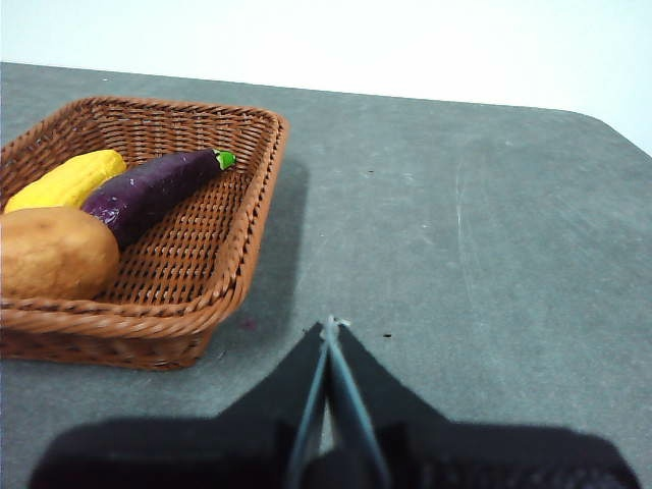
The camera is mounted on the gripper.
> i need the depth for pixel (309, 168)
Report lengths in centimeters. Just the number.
49.1
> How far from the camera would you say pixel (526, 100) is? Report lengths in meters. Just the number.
0.720
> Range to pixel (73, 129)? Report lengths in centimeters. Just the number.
39.4
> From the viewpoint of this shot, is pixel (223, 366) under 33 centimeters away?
yes
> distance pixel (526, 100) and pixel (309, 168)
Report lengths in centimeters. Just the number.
42.3
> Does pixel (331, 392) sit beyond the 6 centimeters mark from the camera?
yes
